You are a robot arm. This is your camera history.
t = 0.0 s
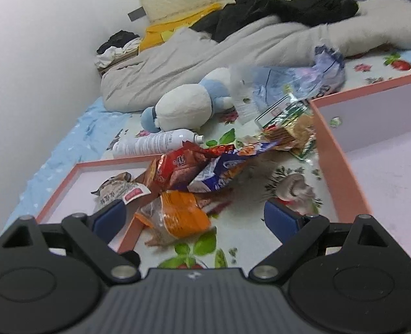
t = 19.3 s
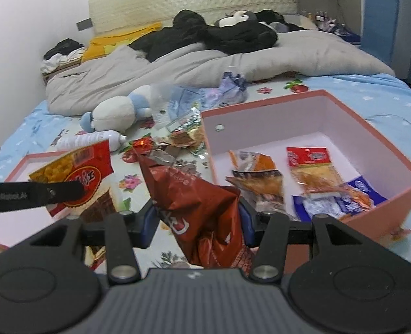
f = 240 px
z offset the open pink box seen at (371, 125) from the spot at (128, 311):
322 millimeters
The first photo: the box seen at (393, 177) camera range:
292 millimeters
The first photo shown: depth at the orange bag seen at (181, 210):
366 millimeters
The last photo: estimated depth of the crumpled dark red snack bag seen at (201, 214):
125 millimeters
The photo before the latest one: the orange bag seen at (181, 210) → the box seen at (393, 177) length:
339 millimeters
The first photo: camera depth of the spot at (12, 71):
1023 millimeters
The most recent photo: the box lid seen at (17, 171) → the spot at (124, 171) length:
408 millimeters
